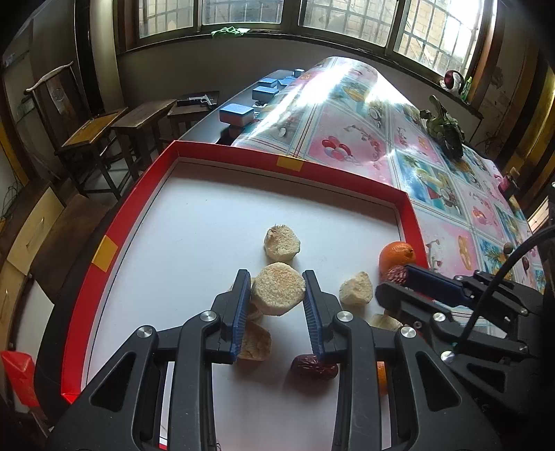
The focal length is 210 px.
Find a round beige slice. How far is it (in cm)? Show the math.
Location: (278, 288)
Opposite edges: (256, 306), (297, 271)
Apparent size = sqrt((297 - 256)^2 + (306 - 271)^2) = 54 px
Actual size: about 2.8 cm
Depth = focal length * actual size / apparent size = 210 * 2.8 / 54 = 10.9 cm
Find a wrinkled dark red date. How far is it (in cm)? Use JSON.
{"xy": [305, 365], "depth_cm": 11.1}
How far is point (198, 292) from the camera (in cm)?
14.4
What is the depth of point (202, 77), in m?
1.12
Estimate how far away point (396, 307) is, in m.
0.11
